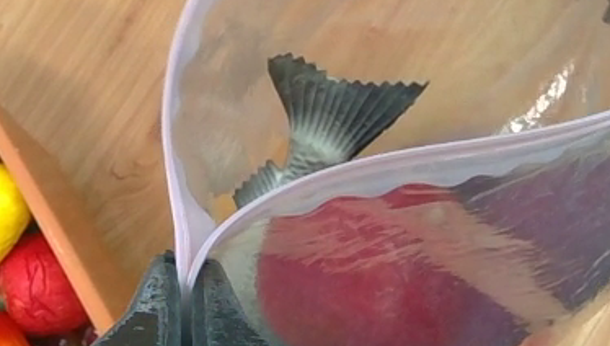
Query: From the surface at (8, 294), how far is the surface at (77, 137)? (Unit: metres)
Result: about 0.176 m
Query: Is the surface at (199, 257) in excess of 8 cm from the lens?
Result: yes
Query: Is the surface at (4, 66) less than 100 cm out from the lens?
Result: yes
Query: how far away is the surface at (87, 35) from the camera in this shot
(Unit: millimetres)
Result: about 561 mm
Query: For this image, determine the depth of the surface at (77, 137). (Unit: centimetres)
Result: about 52.9 cm
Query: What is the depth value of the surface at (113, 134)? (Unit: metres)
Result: about 0.524 m
